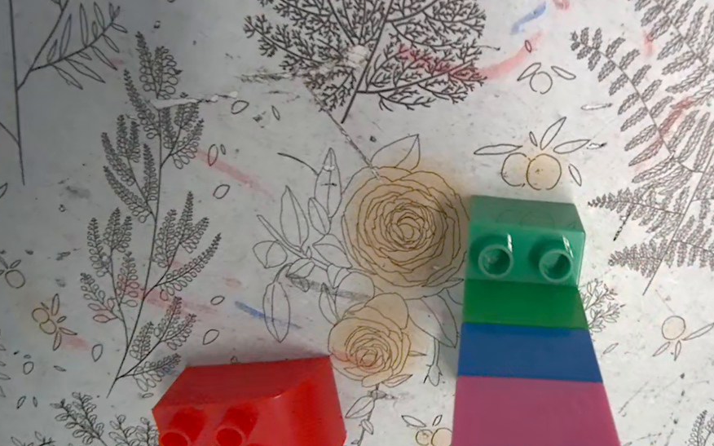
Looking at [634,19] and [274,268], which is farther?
[274,268]

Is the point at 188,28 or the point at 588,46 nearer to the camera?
the point at 588,46

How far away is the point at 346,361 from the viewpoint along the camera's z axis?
19.1cm

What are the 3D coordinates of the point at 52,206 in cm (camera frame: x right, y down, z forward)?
(-8.3, -0.5, 19.2)

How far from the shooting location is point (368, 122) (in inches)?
6.28

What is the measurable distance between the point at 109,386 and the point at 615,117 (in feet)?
0.60

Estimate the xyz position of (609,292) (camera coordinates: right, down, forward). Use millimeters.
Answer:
(79, 21, 160)

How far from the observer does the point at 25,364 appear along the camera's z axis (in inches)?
8.57

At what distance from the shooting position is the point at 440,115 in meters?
0.15

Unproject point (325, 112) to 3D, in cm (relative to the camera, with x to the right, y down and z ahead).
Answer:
(-0.7, -2.9, 16.1)

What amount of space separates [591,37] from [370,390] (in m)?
0.13

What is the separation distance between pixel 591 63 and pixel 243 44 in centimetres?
9.3

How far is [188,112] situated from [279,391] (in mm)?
80

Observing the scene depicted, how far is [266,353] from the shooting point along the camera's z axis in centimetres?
19.6

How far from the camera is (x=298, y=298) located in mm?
186

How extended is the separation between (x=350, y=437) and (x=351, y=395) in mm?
17

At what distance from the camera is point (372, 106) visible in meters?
0.16

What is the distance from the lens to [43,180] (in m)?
0.19

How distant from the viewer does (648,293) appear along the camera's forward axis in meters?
0.16

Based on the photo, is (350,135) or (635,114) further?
(350,135)

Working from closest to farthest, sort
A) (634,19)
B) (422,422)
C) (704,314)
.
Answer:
(634,19) → (704,314) → (422,422)

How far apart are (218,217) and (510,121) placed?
3.56 inches

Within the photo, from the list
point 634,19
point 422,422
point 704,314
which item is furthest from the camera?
point 422,422
